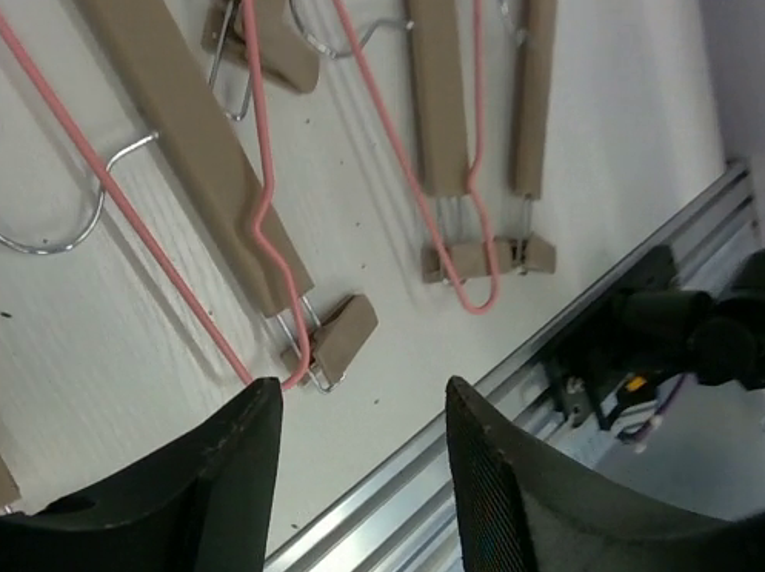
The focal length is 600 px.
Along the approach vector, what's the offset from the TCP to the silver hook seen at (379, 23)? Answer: 10 in
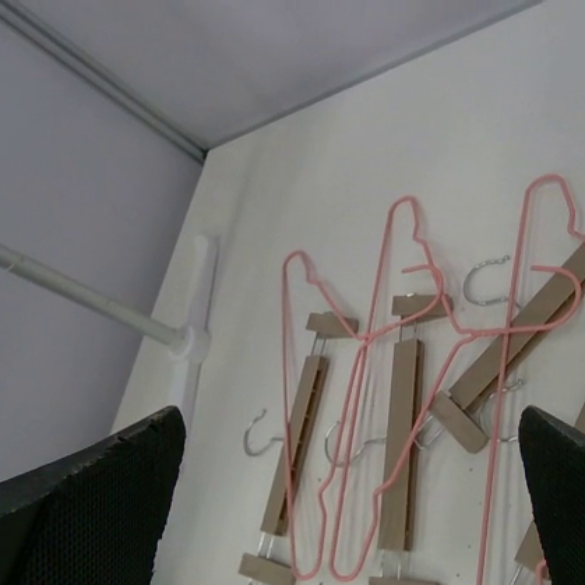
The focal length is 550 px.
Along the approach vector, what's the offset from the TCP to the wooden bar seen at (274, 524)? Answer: 5 in
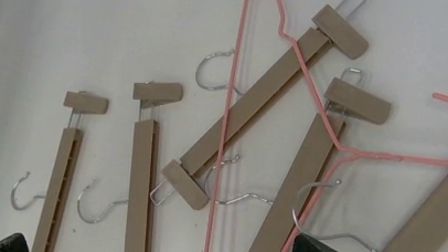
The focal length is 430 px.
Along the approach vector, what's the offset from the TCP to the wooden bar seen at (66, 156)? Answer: 12 in
